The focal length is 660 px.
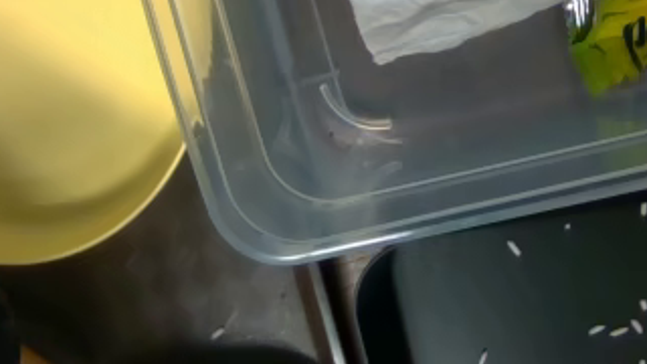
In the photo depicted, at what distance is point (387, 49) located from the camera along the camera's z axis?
0.786ft

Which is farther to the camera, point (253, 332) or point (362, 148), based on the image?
point (253, 332)

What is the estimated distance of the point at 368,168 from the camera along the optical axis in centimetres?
25.5

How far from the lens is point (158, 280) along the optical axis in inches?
11.20

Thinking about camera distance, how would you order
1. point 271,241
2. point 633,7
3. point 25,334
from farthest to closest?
point 25,334 → point 633,7 → point 271,241

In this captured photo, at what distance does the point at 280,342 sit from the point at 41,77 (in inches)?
5.88

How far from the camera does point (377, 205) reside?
253 mm

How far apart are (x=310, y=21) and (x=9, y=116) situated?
13.8 centimetres

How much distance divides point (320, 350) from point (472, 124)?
0.112 meters

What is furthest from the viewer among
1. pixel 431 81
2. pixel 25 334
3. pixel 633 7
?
pixel 25 334

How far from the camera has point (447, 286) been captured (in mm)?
264

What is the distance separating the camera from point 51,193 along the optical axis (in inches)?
11.19

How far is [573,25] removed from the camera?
0.220 m

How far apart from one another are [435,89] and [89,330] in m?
0.182

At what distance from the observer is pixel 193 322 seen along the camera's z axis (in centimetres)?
28.6

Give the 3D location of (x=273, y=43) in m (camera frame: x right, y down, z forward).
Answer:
(-0.019, -0.053, 0.246)

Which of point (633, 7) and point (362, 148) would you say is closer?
point (633, 7)

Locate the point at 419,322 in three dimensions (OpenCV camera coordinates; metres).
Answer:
(0.039, 0.055, 0.270)

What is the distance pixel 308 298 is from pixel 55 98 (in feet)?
0.442

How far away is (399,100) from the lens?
0.248 m

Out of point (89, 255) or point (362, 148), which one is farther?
point (89, 255)

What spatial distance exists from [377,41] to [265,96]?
1.79 inches

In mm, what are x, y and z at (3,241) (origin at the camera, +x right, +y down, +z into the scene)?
(-135, 25, 282)
